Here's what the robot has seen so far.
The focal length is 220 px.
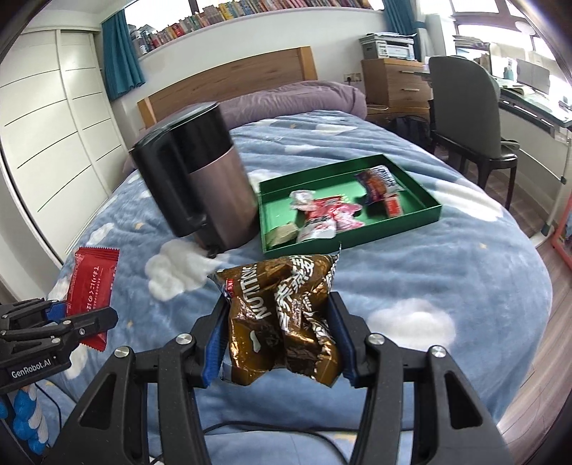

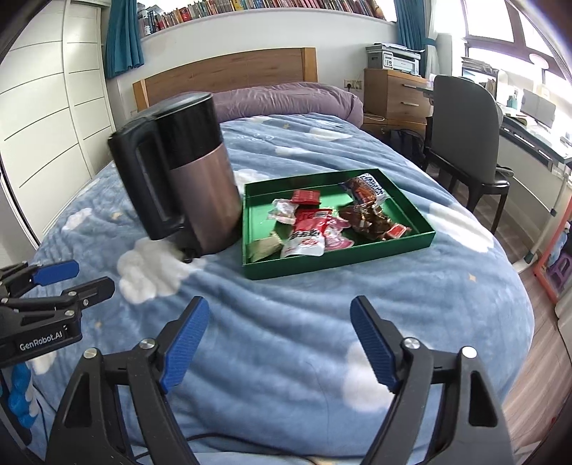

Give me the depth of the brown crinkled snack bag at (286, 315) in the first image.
8.8 cm
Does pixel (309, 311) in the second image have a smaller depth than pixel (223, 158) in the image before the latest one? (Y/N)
Y
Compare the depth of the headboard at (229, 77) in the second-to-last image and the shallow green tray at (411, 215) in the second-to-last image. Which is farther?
the headboard
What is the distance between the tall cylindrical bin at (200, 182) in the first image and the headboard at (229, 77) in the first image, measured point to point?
167.6 cm
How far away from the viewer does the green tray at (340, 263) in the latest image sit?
29.4 cm
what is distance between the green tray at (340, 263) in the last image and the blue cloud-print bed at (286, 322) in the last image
11.3 cm
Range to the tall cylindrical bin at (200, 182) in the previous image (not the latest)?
29.4 cm
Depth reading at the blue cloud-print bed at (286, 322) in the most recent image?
23.7 cm
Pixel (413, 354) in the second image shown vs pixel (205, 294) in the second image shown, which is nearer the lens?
pixel (413, 354) in the second image shown
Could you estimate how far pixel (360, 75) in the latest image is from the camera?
145.4 cm
